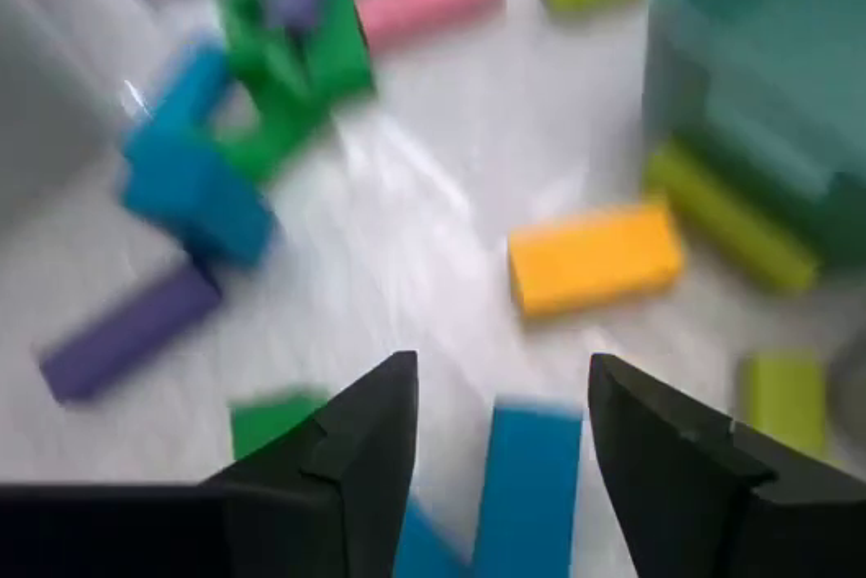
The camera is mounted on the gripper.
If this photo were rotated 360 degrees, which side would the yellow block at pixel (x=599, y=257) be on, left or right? right
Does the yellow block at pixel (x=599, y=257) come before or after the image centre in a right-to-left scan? before
